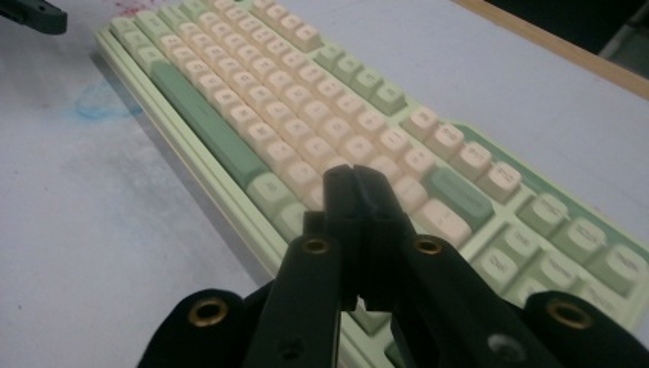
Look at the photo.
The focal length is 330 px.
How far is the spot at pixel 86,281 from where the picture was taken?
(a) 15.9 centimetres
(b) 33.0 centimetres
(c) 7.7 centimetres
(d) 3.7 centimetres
(a) 15.9 centimetres
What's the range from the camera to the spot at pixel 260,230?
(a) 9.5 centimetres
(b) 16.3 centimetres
(b) 16.3 centimetres
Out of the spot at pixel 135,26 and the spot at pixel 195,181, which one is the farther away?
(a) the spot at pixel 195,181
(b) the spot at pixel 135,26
(b) the spot at pixel 135,26
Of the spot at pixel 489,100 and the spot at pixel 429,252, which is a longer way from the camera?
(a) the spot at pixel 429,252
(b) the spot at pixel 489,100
(b) the spot at pixel 489,100
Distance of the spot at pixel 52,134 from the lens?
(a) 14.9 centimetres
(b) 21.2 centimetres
(b) 21.2 centimetres
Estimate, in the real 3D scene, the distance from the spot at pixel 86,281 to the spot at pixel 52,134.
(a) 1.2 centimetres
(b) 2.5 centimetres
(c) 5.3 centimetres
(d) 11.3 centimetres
(d) 11.3 centimetres
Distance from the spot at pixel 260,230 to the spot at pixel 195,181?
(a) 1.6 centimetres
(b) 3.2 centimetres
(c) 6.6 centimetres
(c) 6.6 centimetres
